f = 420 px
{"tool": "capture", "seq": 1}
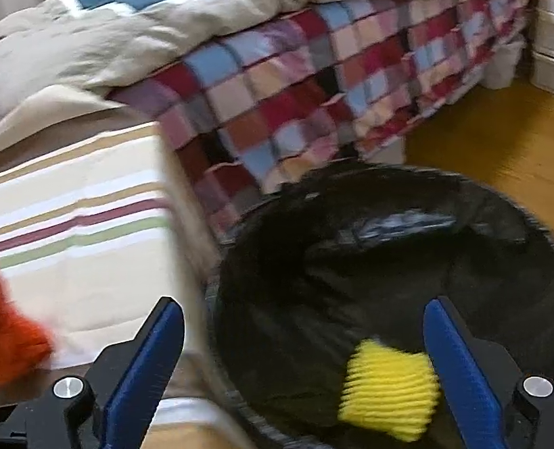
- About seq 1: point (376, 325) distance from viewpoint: 37.0 cm
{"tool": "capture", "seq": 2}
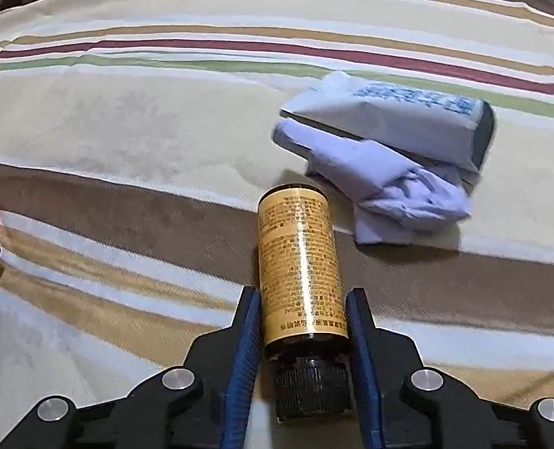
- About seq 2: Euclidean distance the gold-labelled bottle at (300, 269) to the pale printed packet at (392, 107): 8.0 cm
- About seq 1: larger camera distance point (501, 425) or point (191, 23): point (191, 23)
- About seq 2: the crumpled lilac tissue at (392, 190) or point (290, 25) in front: the crumpled lilac tissue at (392, 190)
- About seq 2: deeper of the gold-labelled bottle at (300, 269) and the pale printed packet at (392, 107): the pale printed packet
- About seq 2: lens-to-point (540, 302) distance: 12.1 cm
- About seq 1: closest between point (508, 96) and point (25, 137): point (25, 137)
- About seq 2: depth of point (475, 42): 22.2 cm
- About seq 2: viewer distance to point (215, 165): 17.6 cm
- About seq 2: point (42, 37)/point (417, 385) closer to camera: point (417, 385)
